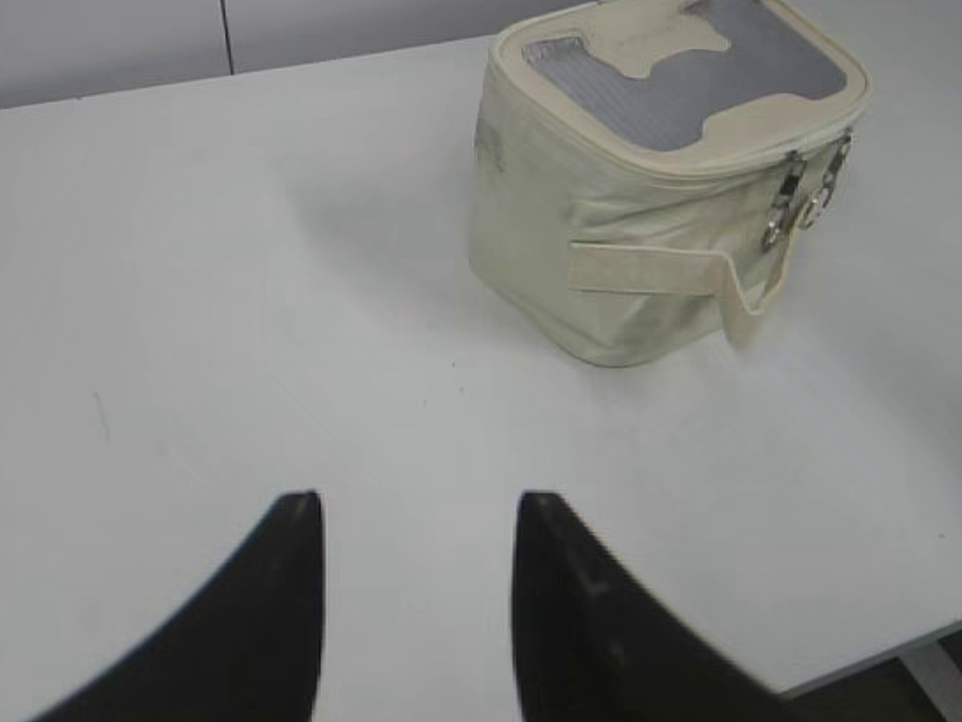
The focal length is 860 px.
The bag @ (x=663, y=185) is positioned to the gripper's right.
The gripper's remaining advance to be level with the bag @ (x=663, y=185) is 27.8 cm.
